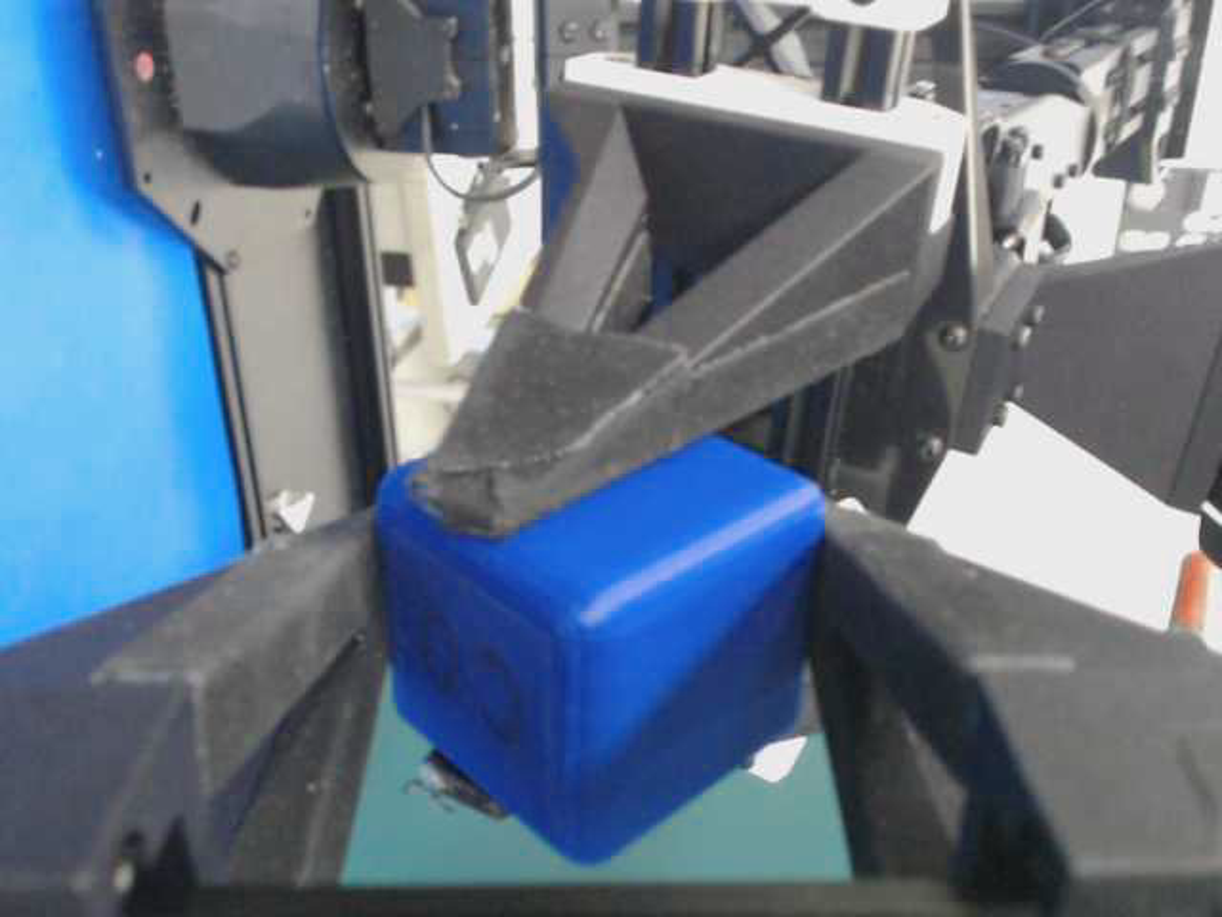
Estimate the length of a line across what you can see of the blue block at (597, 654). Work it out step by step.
Actual size: about 4.8 cm
Opposite edges: (397, 673), (804, 636)
Size in the image = sqrt((804 - 397)^2 + (673 - 636)^2) = 409 px
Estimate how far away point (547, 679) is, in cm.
12.2
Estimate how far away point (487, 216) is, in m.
1.047
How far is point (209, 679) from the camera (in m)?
0.096
